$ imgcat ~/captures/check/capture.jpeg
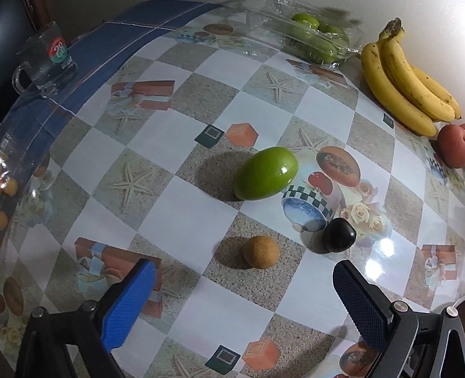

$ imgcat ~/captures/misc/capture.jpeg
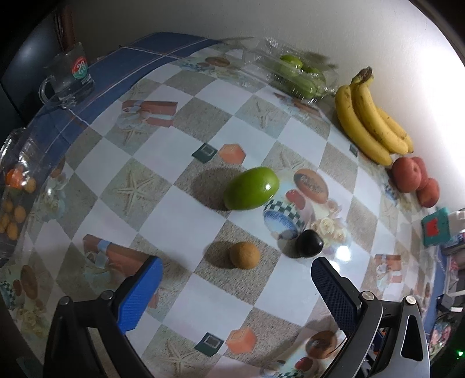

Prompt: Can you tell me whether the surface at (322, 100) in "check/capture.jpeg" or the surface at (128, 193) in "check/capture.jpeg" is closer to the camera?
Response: The surface at (128, 193) in "check/capture.jpeg"

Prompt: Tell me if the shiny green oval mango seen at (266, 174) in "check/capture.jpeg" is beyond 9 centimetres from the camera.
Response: Yep

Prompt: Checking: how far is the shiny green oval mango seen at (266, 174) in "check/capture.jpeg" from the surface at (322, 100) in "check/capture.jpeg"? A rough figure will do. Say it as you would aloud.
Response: Fifteen centimetres

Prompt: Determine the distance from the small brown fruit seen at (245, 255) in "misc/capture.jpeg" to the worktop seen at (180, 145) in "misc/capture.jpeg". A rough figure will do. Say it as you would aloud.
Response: Fourteen centimetres

